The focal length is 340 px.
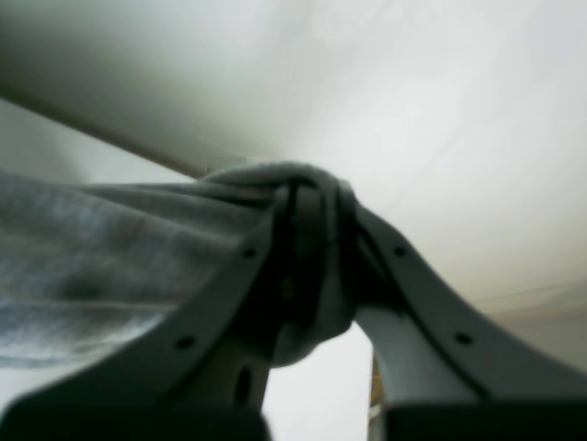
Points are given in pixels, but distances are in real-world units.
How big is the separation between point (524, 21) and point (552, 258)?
23.16 inches

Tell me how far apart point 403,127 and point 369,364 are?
0.446m

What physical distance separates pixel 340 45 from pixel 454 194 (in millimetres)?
340

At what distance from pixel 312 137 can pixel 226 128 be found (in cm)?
13.3

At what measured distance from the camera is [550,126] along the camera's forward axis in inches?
17.34

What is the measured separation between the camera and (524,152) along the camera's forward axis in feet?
1.580

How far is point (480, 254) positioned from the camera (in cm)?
73.4

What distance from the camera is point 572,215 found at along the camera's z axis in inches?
22.95

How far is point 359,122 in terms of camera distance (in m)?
0.481

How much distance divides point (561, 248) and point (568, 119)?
14.92 inches

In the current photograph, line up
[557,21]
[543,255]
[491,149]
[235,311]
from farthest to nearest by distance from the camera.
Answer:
1. [543,255]
2. [491,149]
3. [557,21]
4. [235,311]

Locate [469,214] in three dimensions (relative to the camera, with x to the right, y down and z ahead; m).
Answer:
(0.343, -0.013, 0.621)

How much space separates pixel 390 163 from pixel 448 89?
0.484 feet

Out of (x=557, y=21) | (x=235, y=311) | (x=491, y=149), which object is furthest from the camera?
(x=491, y=149)

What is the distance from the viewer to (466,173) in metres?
0.532

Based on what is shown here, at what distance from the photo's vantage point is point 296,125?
19.81 inches

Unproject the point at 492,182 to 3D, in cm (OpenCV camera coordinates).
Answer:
(34.0, -6.5, 54.1)

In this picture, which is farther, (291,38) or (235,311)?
(291,38)

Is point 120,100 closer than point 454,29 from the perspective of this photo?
No

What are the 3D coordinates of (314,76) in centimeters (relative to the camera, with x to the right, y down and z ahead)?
(2.8, -18.5, 43.1)

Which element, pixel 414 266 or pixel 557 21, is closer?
pixel 414 266

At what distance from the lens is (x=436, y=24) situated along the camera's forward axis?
1.174 ft

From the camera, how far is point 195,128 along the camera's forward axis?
538 mm
